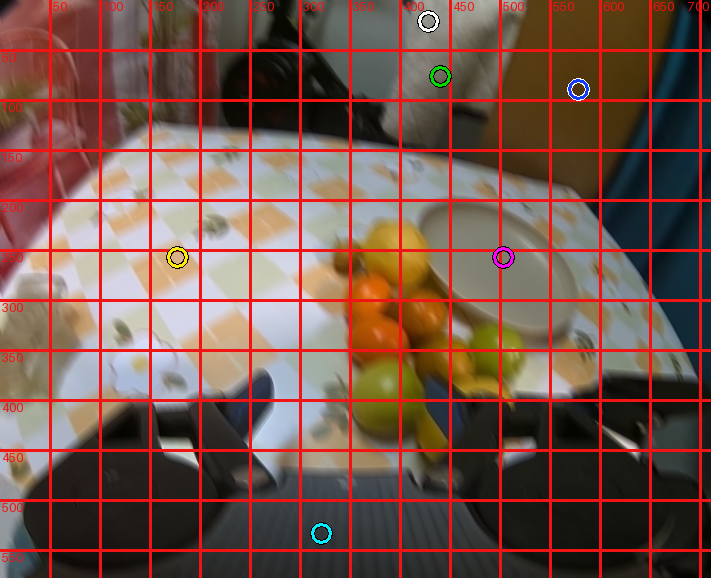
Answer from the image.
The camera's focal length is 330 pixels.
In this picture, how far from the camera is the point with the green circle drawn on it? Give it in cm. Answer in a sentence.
From the lens, the point with the green circle drawn on it is about 67.1 centimeters away.
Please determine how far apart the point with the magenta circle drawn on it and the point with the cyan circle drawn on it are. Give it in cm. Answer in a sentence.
The point with the cyan circle drawn on it lies at a distance from the point with the magenta circle drawn on it of about 36.7 centimeters.
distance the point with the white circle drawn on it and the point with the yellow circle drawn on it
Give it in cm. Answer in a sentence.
In the real scene, the point with the white circle drawn on it and the point with the yellow circle drawn on it are separated by 86.0 centimeters, point to point.
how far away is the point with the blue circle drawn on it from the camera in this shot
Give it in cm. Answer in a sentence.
The distance between the camera and the point with the blue circle drawn on it comes out to 45.3 centimeters.
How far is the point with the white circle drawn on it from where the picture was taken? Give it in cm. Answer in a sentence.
The distance from the camera to the point with the white circle drawn on it is 62.4 centimeters.
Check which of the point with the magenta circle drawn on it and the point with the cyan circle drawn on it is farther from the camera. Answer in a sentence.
Checking the point with the magenta circle drawn on it against the point with the cyan circle drawn on it, the farther from the camera turns out to be the point with the magenta circle drawn on it.
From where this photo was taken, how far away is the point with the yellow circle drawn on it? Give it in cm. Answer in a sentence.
The point with the yellow circle drawn on it has a depth from the camera of 28.3 centimeters.
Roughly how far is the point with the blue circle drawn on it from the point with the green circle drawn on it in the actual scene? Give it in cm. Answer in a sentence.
The Euclidean distance from the point with the blue circle drawn on it to the point with the green circle drawn on it measures 35.0 centimeters.
